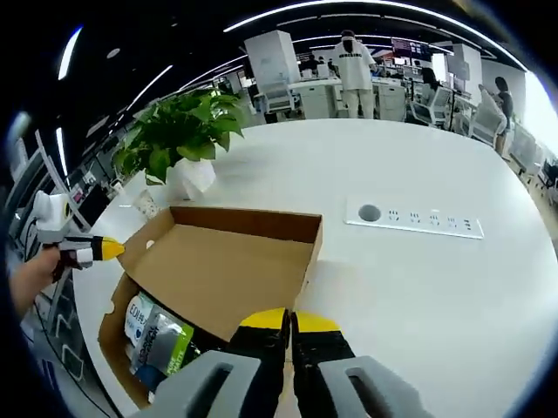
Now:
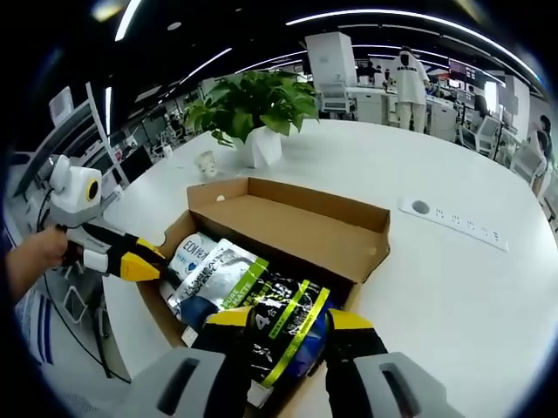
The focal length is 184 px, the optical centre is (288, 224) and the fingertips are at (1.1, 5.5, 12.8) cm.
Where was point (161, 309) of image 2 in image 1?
[128, 375]
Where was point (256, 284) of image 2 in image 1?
[189, 349]
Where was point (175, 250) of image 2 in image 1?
[125, 315]
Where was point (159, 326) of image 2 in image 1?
[127, 393]
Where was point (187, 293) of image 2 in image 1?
[140, 361]
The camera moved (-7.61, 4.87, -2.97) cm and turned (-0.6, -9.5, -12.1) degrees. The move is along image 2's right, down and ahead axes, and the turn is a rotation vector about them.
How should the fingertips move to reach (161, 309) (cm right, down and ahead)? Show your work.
In image 1: (128, 375)
Lens distortion: too large to triangulate
Depth by eye ~ 19.5 cm
Right of the camera ~ -17.9 cm
Down from the camera ~ 12.0 cm
Offset = (right, down, depth) - fingertips = (-17.9, 12.0, 19.5) - (1.1, 5.5, 12.8) = (-19.0, 6.5, 6.7) cm
Is that point where the fingertips would close? no
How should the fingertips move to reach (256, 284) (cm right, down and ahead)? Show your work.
In image 1: (189, 349)
Lens distortion: too large to triangulate
Depth by eye ~ 19.3 cm
Right of the camera ~ -3.4 cm
Down from the camera ~ 6.6 cm
Offset = (right, down, depth) - fingertips = (-3.4, 6.6, 19.3) - (1.1, 5.5, 12.8) = (-4.5, 1.1, 6.5) cm
Is that point where the fingertips would close? no
